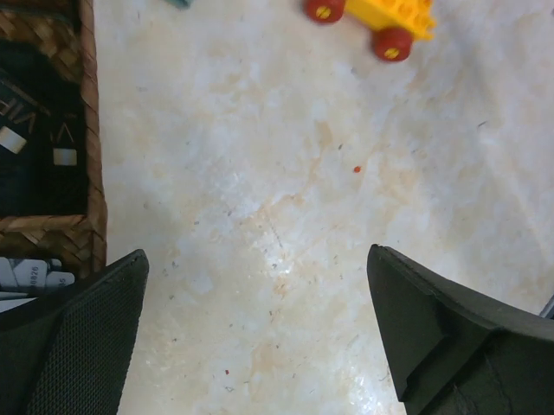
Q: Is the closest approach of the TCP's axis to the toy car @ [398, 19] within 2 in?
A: no
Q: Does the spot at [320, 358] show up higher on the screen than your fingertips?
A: No.
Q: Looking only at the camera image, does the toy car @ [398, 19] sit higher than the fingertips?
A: Yes.
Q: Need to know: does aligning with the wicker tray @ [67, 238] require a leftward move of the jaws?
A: yes
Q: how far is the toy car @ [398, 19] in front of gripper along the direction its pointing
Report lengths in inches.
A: The approach depth from the fingertips to the toy car @ [398, 19] is about 7.7 in.
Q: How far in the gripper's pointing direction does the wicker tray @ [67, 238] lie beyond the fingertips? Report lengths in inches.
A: In the gripper's forward direction, the gap from the tips to the wicker tray @ [67, 238] measures 1.4 in.
